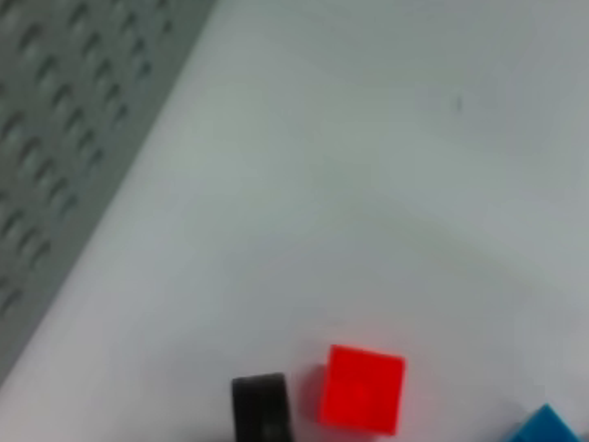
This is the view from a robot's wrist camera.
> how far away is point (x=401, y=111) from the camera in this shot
23.0 cm.
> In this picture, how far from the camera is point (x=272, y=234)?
22.2 cm.
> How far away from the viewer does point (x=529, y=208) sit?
22.5 cm.
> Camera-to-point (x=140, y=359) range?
21.3 cm.
